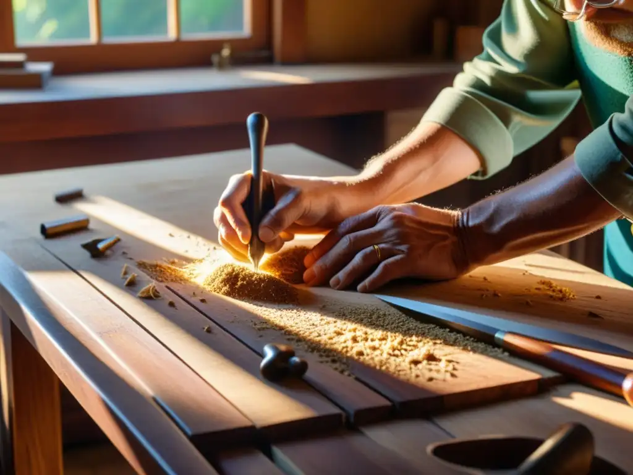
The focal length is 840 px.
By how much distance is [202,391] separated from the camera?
36.0 inches

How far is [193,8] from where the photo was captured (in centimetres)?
376

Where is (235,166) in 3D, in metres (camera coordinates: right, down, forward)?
(-0.19, -0.17, 2.01)

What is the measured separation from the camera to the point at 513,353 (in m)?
1.03

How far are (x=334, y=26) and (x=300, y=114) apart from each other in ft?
2.08

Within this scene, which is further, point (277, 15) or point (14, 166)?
point (277, 15)

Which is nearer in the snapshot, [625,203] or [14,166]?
[625,203]

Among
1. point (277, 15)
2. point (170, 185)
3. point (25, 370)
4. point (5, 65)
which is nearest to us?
point (25, 370)

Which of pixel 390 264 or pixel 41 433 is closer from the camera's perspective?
pixel 390 264

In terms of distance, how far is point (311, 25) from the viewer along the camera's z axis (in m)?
3.14

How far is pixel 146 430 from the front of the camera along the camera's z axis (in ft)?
2.74

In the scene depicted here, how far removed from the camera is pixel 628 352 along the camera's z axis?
1.02m

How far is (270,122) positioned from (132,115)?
0.55 meters

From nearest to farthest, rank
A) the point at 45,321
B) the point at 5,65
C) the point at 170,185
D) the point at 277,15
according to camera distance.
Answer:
the point at 45,321 < the point at 170,185 < the point at 5,65 < the point at 277,15

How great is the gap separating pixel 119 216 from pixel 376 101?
1414 mm

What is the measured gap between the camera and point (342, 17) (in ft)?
10.5

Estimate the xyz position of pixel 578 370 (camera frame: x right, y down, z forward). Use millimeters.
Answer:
(300, 152, 966)

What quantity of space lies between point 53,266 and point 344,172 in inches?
30.9

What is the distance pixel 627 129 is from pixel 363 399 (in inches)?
21.1

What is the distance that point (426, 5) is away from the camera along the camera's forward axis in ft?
11.0

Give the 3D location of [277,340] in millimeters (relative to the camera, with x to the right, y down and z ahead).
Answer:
(-48, 128, 1054)

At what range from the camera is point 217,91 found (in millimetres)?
2561

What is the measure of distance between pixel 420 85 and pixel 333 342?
6.52 ft
